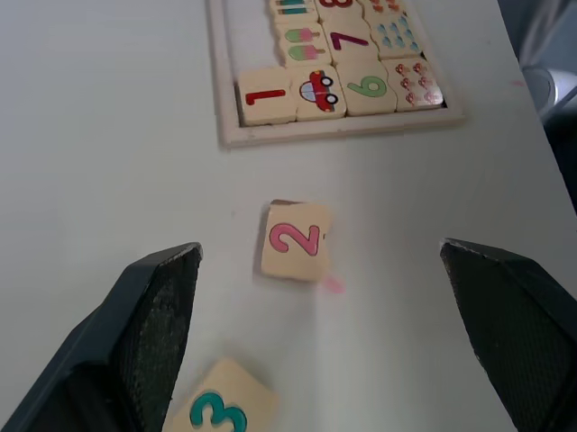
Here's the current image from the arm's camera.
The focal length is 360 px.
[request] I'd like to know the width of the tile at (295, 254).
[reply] 1.1 in.
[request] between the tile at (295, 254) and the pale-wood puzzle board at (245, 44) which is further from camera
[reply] The pale-wood puzzle board.
